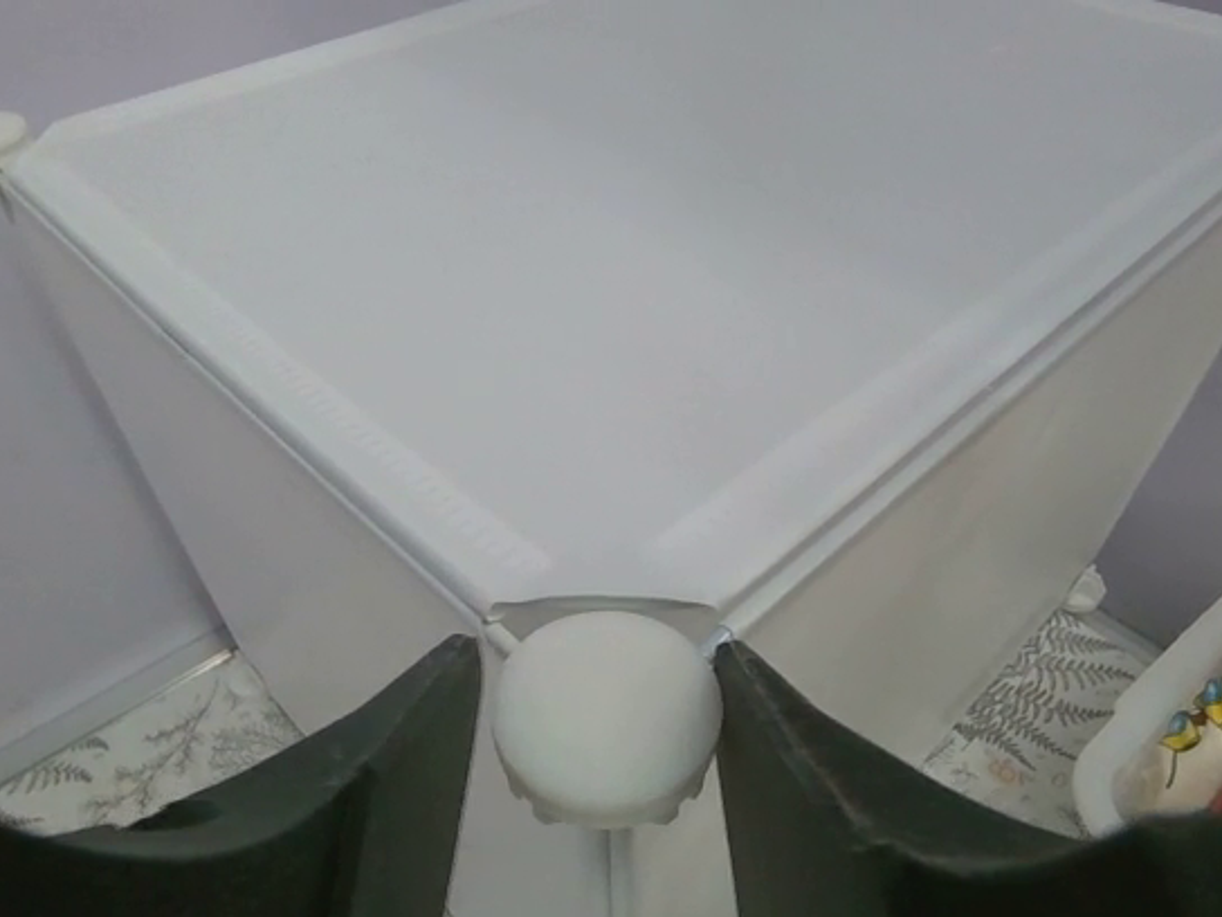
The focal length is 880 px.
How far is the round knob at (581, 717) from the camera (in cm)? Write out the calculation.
Actual size ≈ 3.4 cm
Edges: (492, 710), (719, 729)
Apparent size = √((719 − 492)² + (729 − 710)²) = 228 px
Depth = focal length × actual size ÷ apparent size = 880 × 3.4 ÷ 228 = 13.1 cm
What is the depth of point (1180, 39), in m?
0.331
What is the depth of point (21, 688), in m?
0.484
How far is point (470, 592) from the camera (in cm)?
15.3
